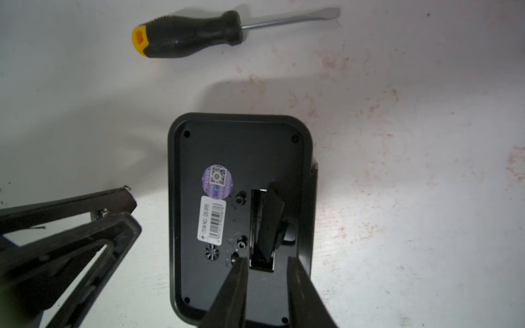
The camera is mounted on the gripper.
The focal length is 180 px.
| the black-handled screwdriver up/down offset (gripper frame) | Up 0.105 meters |
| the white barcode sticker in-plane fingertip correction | Left 0.038 meters, up 0.003 meters |
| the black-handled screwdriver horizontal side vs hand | Left |
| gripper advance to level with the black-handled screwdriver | 0.100 meters |
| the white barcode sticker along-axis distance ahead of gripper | 0.041 meters |
